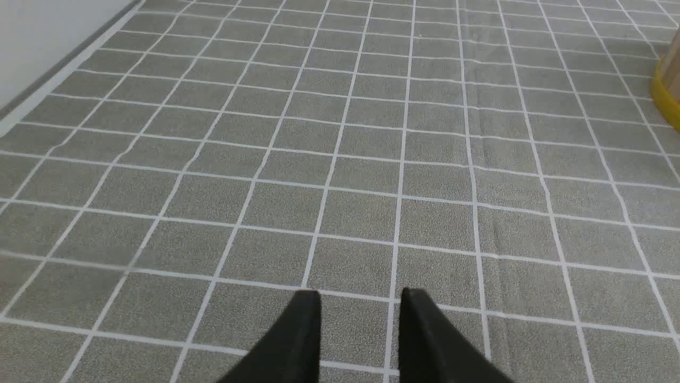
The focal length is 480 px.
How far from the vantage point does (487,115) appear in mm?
398

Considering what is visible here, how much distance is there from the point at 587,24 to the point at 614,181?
11.02 inches

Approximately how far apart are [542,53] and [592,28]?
9.7cm

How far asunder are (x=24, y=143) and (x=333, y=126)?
22.8cm

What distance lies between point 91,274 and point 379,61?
1.020 feet

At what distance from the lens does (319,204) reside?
314mm

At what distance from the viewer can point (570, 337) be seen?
24.8 cm

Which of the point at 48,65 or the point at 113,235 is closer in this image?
the point at 113,235

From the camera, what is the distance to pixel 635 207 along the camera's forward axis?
321 millimetres

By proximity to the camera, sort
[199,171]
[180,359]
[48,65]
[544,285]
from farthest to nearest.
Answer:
1. [48,65]
2. [199,171]
3. [544,285]
4. [180,359]

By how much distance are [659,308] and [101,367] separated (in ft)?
0.952

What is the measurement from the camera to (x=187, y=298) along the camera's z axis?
258mm

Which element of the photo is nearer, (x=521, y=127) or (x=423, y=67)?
(x=521, y=127)

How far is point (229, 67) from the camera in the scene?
0.443 metres

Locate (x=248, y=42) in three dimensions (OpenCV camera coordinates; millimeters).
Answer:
(-94, -154, 479)

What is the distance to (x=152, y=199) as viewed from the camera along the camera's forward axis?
313 mm

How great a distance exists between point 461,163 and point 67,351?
10.57 inches

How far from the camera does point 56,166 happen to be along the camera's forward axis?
334 millimetres

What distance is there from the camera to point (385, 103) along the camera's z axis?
1.333 feet

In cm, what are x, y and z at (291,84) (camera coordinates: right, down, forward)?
(-4.5, -9.9, 42.3)

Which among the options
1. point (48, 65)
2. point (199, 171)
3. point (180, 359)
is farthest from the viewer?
point (48, 65)

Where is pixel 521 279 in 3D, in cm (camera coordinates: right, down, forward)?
(10.2, 4.7, 27.5)
